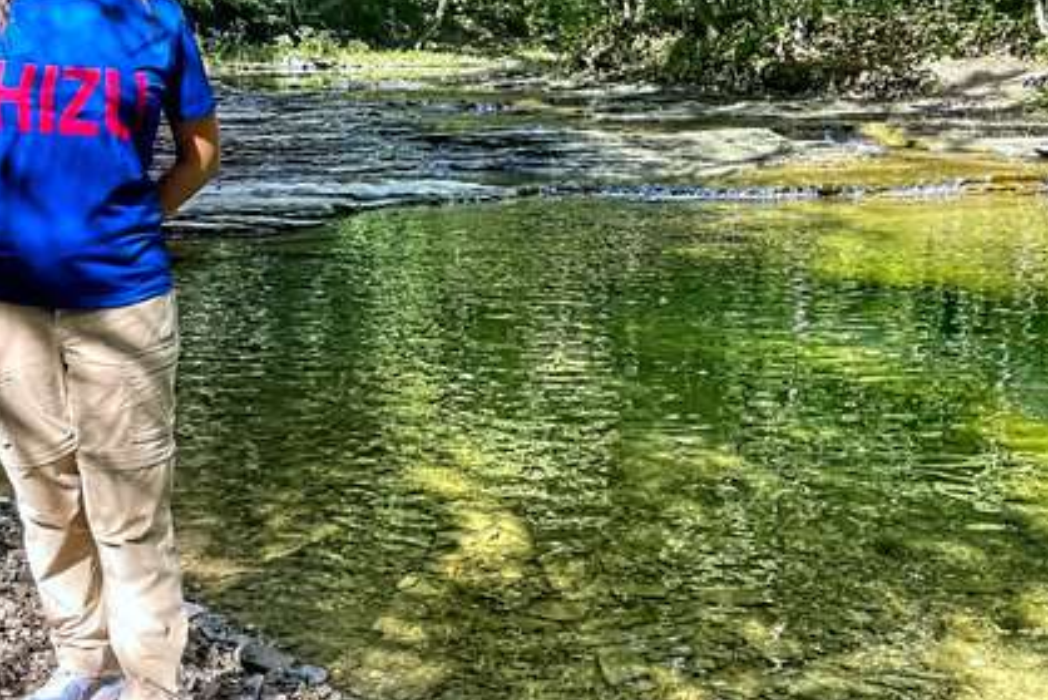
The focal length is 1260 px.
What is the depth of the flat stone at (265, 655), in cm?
321.8
